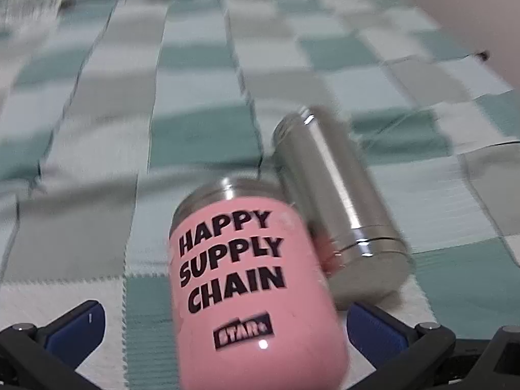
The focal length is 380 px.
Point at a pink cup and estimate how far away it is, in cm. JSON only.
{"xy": [258, 331], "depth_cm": 14.5}
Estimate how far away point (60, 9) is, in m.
0.616
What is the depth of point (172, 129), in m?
0.355
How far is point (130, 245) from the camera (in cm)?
26.2
